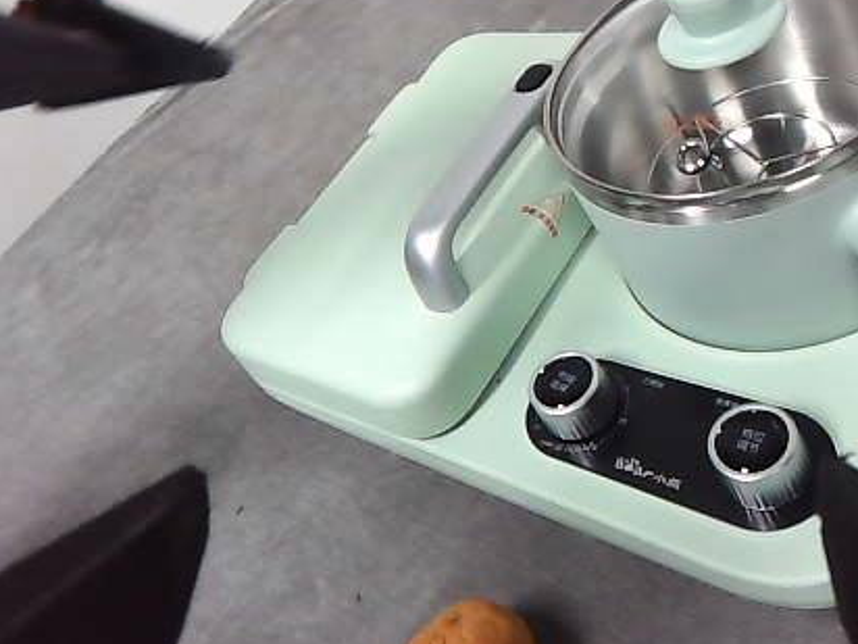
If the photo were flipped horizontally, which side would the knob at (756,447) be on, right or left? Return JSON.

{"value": "left"}

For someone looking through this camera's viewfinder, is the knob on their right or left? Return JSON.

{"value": "right"}

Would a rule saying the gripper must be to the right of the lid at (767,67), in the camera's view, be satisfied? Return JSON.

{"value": "no"}

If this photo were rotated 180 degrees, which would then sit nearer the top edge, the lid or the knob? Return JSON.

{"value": "the knob"}

